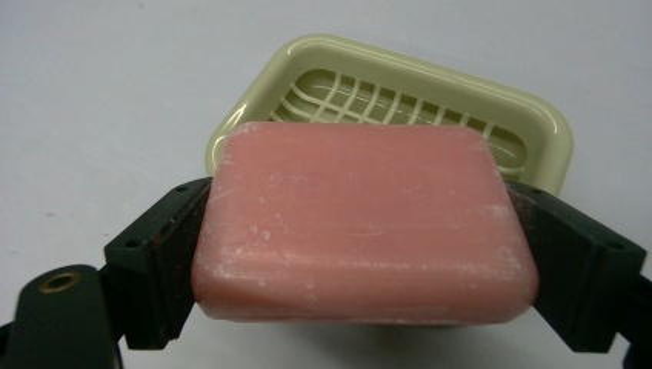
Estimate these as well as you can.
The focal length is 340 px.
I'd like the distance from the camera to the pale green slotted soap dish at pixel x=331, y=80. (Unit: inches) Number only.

6.2

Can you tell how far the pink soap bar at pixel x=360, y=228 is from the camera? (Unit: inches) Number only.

2.7

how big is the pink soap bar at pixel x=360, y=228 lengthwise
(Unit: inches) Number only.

2.7

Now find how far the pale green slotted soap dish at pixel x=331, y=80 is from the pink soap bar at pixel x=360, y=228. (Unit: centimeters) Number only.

10.6

